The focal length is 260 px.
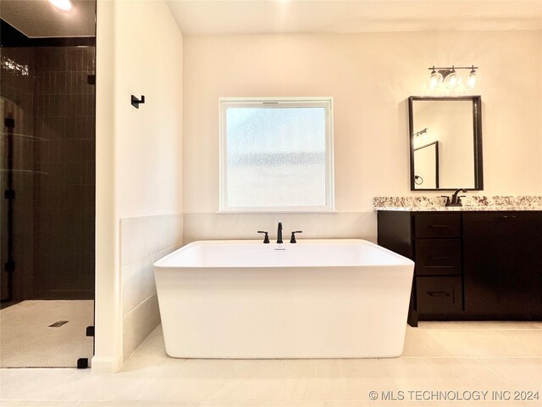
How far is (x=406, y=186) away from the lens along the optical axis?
8.30ft

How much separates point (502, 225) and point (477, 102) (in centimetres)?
124

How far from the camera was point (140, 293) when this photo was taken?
1.73 meters

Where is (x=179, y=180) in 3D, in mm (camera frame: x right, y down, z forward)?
(-864, -219, 2488)

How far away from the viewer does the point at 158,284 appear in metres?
1.46

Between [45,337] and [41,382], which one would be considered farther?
[45,337]

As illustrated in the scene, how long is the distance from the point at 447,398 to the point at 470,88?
260cm

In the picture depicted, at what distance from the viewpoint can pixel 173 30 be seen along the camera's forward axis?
7.68 ft

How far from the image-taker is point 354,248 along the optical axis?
2.30 m

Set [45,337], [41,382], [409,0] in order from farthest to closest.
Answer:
[409,0]
[45,337]
[41,382]

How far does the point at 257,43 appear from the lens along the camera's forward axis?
8.43ft

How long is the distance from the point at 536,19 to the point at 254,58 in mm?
2573

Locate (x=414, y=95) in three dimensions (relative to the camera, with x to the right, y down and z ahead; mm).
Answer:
(1369, -1030, 2523)

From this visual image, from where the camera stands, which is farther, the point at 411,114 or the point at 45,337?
the point at 411,114

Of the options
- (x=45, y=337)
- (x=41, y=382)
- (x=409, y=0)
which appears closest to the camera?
(x=41, y=382)

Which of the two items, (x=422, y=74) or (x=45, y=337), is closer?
(x=45, y=337)

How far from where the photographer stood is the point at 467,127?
2498mm

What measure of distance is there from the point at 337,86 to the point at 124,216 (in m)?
2.17

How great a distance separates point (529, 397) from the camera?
1.23 m

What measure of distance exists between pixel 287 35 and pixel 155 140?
165 centimetres

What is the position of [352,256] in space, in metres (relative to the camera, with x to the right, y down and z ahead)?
(0.71, 0.46, 2.31)

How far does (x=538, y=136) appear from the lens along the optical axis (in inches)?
97.6

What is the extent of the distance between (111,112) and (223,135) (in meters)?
1.23
